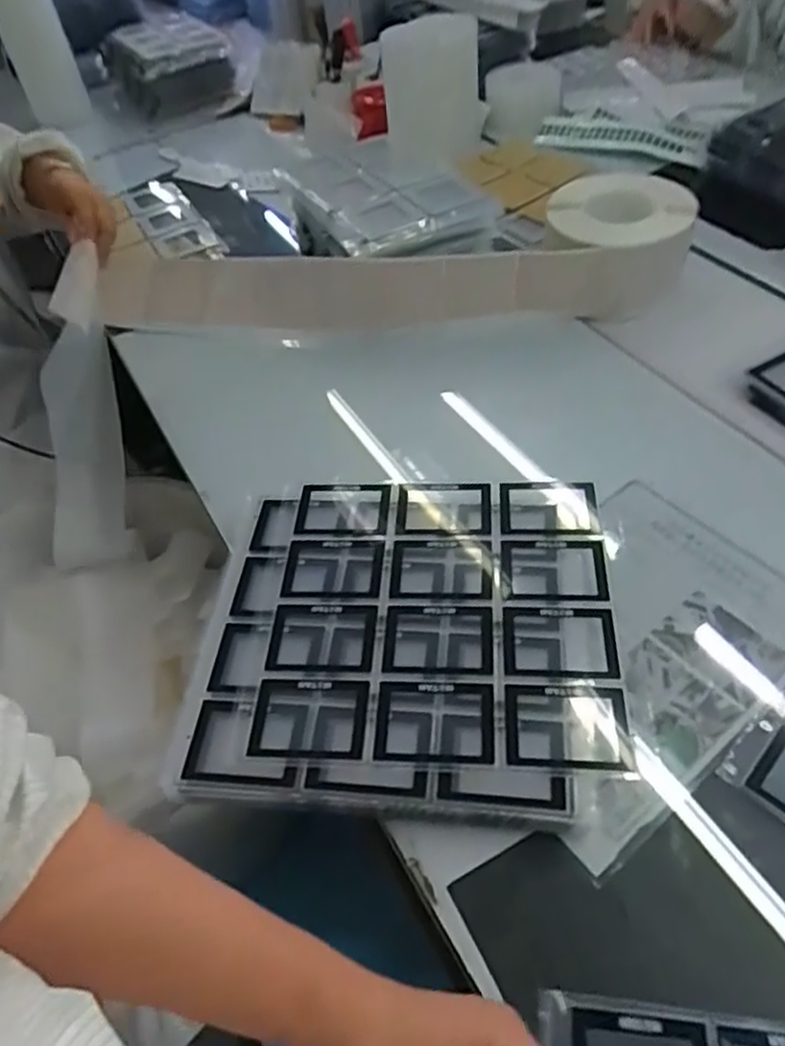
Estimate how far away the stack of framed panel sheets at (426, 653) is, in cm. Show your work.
Endpoints: (176, 733), (630, 733)
Physical size ≈ 36.9 cm
Size in the image = 630 - 176 = 454 px
Focal length ≈ 700 px
Depth = focal length × physical size / size in the image = 700 × 36.9 / 454 = 56.9 cm
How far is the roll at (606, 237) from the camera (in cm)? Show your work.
Endpoints: (519, 260), (686, 259)
Physical size ≈ 19.9 cm
Size in the image = √((686 - 519)² + (260 - 259)²) = 167 px
Depth = focal length × physical size / size in the image = 700 × 19.9 / 167 = 83.4 cm
